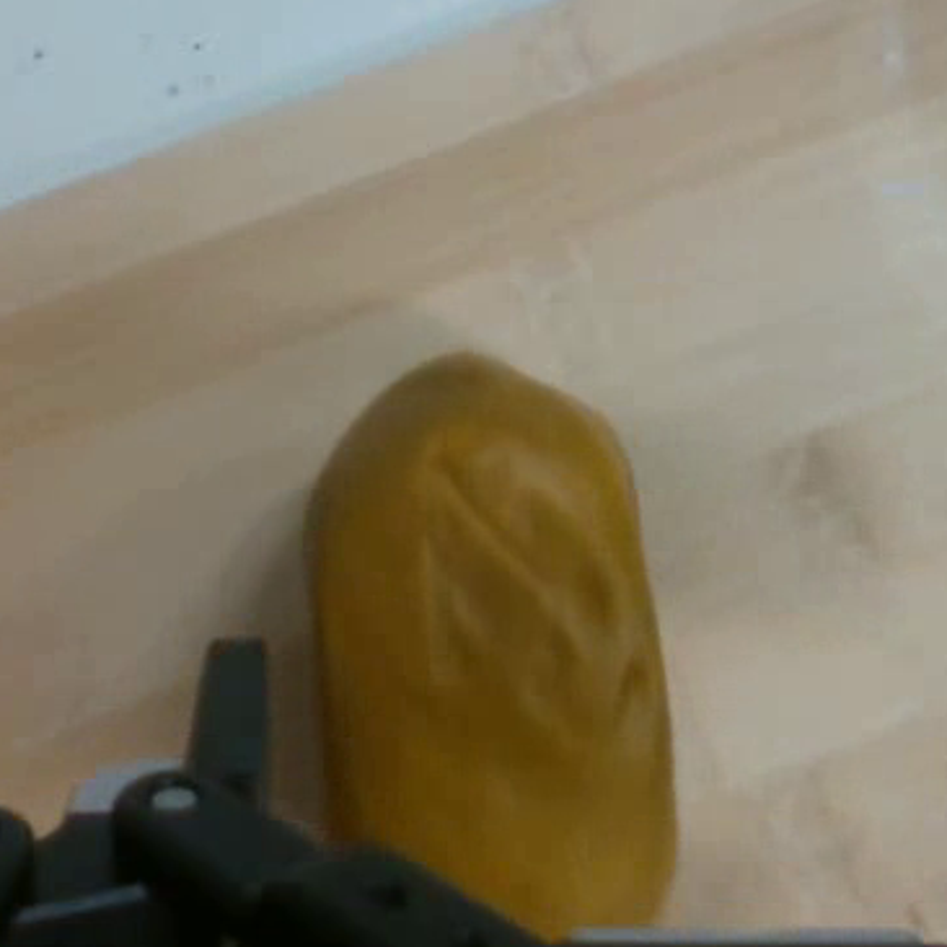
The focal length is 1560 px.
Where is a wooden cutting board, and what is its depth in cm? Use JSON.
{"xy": [805, 192], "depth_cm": 28.5}
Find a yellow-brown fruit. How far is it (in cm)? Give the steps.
Location: (495, 723)
Edge pixels: (322, 661), (654, 633)
Size in the image = sqrt((654 - 322)^2 + (661 - 633)^2) = 333 px
True size ≈ 4.5 cm
Distance = focal length * true size / size in the image = 1560 * 4.5 / 333 = 21.1 cm
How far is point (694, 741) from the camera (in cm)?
25.9
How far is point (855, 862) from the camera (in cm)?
25.3
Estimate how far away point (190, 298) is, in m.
0.285
